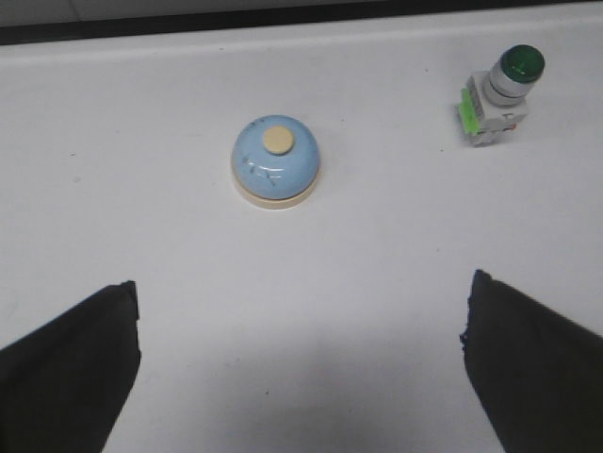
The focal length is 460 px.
How far is the bell near [276, 174] from the spot at [94, 41] in cm? Roughly is fine. Tell me briefly. Just about 19 cm.
Under 20 cm from the camera, the spot at [562, 339]? Yes or no? yes
How far off is the bell near [276, 174] from whoever took this picture in cm? Roughly is fine. Tell me briefly. Depth: 30 cm.
How far is the spot at [362, 404] from where the picture was taken in cm? Roughly is fine. Tell me briefly. It's 28 cm away.
Tell me how far into the scene the spot at [75, 240] sits, measured from the camera. Answer in cm. Roughly is fine. Tell me briefly. Around 31 cm.
Please determine how far apart the spot at [75, 240] and the spot at [157, 355] are. Answer in cm. Roughly is fine. Tell me briefly. About 9 cm.
Can you tell how far the spot at [94, 41] is from the camera in cm? Roughly is fine. Tell me briefly. Depth: 36 cm.
